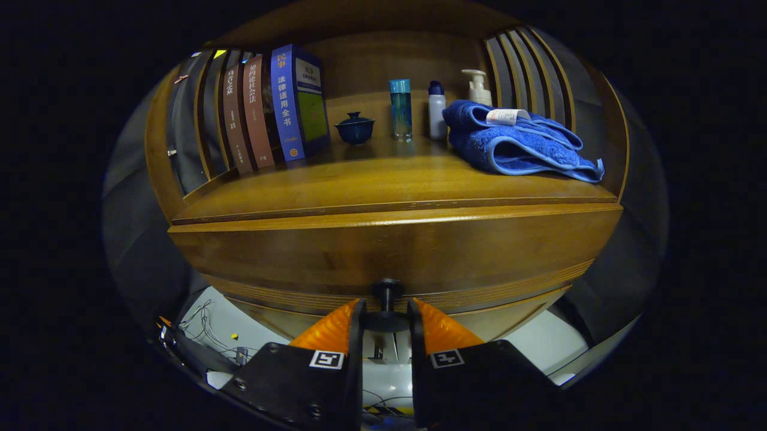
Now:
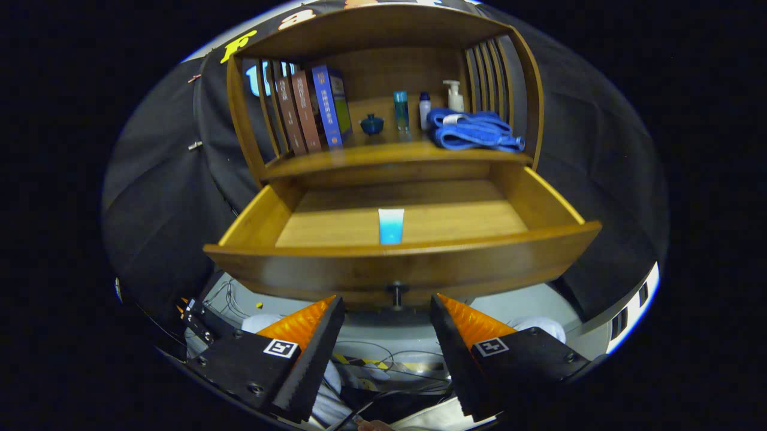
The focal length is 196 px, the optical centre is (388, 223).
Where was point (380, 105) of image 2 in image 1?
[370, 103]
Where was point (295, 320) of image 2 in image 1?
on the gripper
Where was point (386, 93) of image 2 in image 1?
[380, 86]
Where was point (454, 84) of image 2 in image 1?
[478, 74]
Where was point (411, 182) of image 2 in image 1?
hidden
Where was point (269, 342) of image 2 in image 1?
on the gripper
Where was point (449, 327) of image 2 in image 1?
on the gripper
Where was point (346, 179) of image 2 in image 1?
hidden
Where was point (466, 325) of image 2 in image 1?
on the gripper
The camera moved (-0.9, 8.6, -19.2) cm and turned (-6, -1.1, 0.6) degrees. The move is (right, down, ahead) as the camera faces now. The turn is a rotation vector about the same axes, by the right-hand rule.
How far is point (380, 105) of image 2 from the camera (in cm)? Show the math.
Match in image 1: (370, 103)
Lens distortion: too large to triangulate
Depth by eye ≈ 56.1 cm
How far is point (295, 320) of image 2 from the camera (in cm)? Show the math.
Match in image 1: it moves with the camera, so can't triangulate
Depth by eye ≈ 9.8 cm
